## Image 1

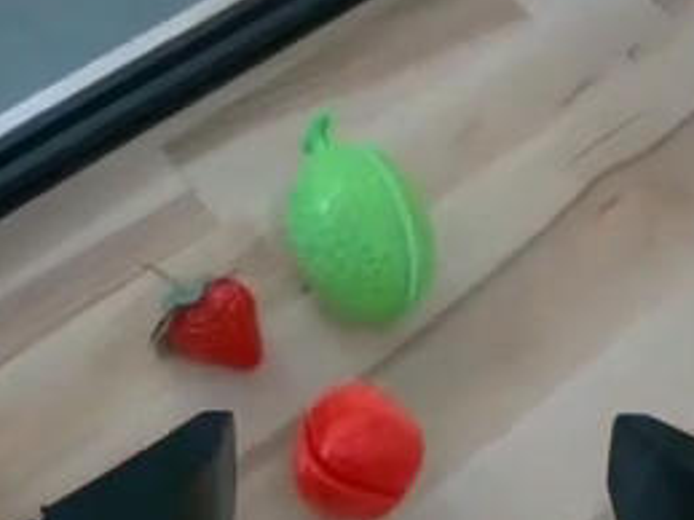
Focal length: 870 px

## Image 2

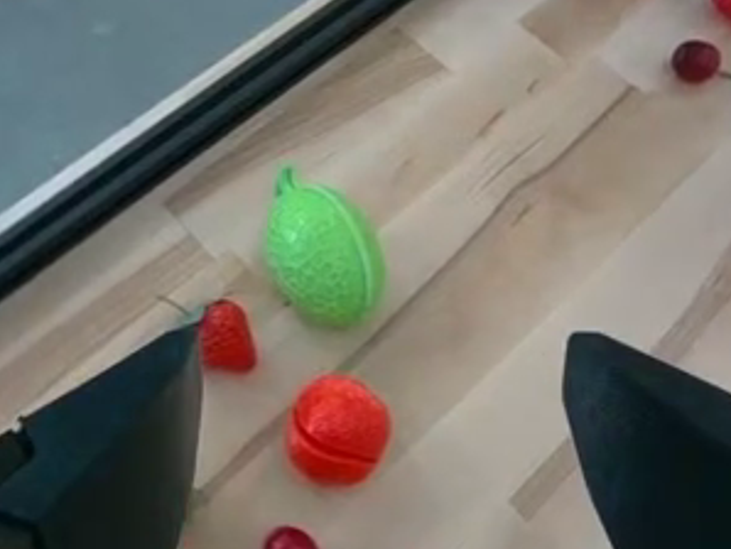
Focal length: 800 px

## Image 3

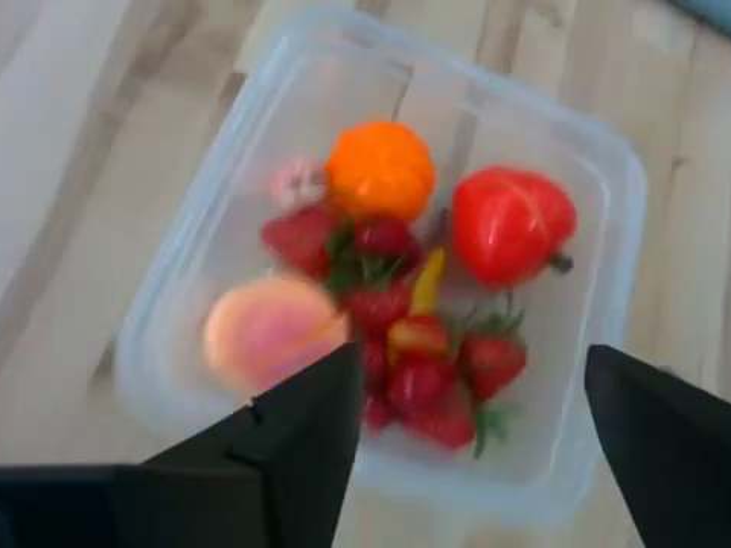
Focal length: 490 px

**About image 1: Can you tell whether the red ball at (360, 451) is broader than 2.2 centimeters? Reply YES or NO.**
YES

